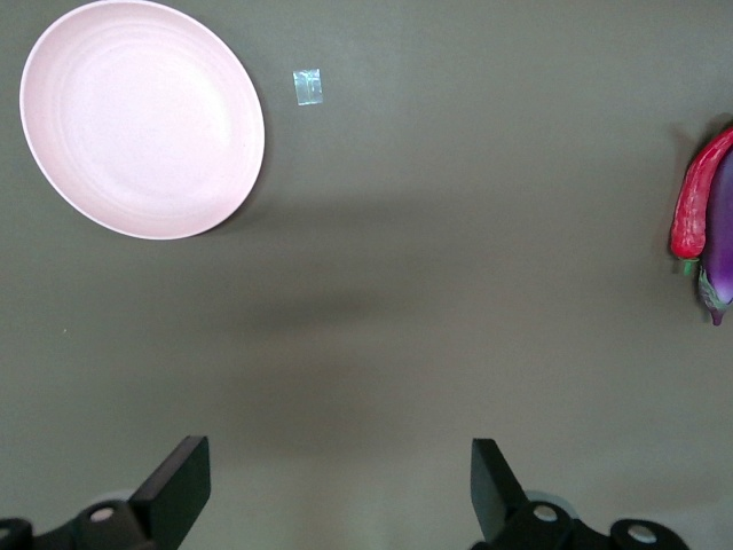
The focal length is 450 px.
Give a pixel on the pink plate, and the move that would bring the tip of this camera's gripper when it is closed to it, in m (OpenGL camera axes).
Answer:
(144, 115), offset (-0.194, 0.212, -0.235)

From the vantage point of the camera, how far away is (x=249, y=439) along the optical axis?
0.527m

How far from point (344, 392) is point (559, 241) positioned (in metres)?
0.303

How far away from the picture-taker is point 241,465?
0.537 m

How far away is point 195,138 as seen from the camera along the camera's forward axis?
1.350ft

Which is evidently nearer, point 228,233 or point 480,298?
point 228,233

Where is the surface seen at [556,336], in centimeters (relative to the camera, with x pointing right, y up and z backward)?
(22.7, -6.9, -54.0)

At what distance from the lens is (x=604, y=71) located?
44.8 cm

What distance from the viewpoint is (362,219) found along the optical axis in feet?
1.517

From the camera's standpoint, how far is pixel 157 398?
1.621 feet

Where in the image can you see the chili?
(698, 201)

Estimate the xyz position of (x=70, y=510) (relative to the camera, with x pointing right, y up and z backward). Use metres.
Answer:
(-0.357, -0.274, -0.524)

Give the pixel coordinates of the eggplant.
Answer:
(722, 259)

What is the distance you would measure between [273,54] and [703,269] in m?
0.533

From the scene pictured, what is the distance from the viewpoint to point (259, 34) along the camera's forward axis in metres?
0.397

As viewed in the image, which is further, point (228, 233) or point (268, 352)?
point (268, 352)

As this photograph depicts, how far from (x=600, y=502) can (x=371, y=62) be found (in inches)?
26.17

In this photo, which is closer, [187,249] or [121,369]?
[187,249]

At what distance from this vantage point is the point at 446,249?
485 millimetres

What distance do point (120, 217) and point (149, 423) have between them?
239 millimetres
